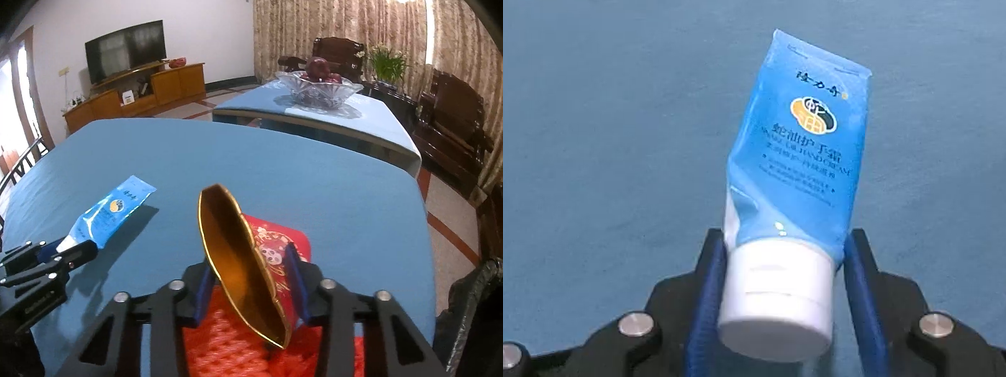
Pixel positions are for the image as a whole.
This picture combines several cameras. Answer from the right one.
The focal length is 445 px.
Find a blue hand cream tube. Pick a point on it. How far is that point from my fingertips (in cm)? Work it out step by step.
Where the fingertips would meet: pixel (786, 252), depth ≈ 13.1 cm
Blue hand cream tube: pixel (796, 162), depth ≈ 12.8 cm
Forward = object depth - fingertip depth = 12.8 - 13.1 = -0.3 cm
Right of the fingertips ≈ 0.3 cm
Down from the fingertips ≈ -2.7 cm
Distance = sqrt(forward^2 + right^2 + down^2) = sqrt((-0.3)^2 + 0.3^2 + (-2.7)^2) = 2.7 cm
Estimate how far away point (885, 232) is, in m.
0.166
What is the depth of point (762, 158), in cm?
12.4
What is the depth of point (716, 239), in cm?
10.7
